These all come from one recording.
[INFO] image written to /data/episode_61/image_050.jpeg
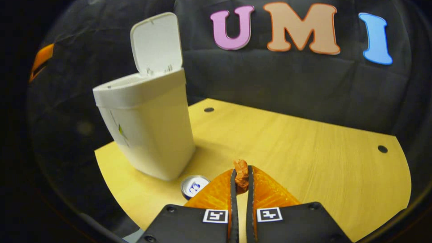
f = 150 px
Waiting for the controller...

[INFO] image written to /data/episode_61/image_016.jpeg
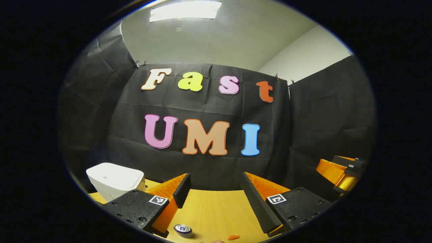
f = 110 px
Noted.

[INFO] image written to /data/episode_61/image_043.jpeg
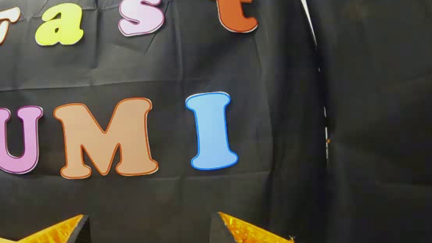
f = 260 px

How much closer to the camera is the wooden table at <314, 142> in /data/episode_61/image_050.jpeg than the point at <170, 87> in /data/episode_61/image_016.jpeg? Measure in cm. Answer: 39.7
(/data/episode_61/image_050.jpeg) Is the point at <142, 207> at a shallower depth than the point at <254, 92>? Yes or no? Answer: Yes
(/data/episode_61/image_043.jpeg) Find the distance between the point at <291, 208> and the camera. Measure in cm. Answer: 85.9
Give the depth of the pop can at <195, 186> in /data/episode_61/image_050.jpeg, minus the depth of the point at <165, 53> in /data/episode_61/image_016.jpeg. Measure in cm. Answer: -124.8
